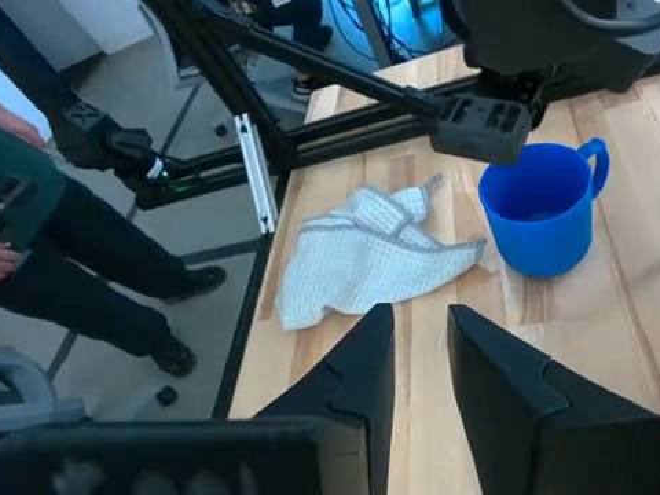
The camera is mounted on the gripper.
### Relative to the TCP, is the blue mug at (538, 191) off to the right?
Yep

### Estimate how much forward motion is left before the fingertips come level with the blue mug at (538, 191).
Something like 28.6 cm.

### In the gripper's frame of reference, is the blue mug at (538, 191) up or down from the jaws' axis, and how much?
Go 3.6 cm down.

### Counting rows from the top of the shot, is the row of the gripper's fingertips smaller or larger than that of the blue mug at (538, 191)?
The row number is larger for the gripper's fingertips.

